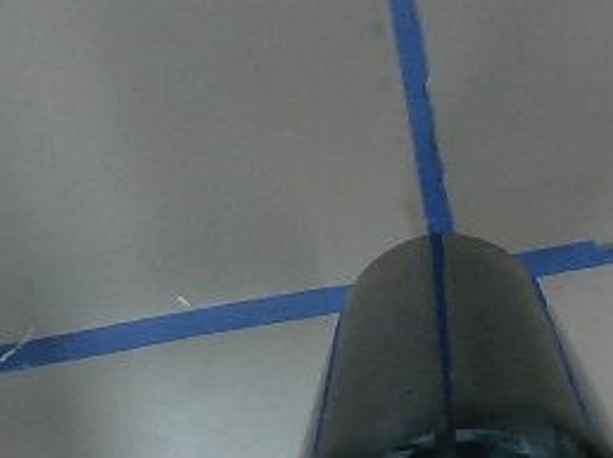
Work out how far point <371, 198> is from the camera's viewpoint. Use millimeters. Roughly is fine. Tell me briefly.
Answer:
Point <371, 198> sits about 399 mm away.
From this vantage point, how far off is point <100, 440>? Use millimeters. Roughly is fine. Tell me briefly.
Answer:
Point <100, 440> sits about 417 mm away.
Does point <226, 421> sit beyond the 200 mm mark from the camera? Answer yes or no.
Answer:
yes
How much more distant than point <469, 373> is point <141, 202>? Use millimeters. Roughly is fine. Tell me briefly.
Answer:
That's about 204 mm.
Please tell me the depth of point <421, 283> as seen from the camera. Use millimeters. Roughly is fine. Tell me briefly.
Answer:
Estimated at 286 mm.
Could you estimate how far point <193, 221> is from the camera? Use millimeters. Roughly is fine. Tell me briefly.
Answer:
It's 407 mm away.
